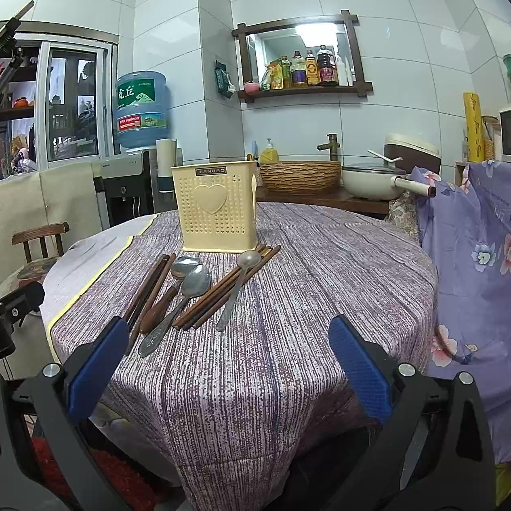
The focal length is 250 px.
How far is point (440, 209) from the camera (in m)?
0.602
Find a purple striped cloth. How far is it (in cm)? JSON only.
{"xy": [230, 404], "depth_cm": 15.5}
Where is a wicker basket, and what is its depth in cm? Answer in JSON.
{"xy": [293, 178], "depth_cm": 94.6}
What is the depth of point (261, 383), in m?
0.164
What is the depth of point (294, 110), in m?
1.206
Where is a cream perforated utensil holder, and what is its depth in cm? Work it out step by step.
Pixel: (215, 194)
Endpoints: (178, 209), (255, 206)
Size in the image = sqrt((255 - 178)**2 + (209 - 206)**2) = 77 px
Real size ~ 13.4 cm
Depth = focal length * real size / size in the image = 250 * 13.4 / 77 = 43.5 cm
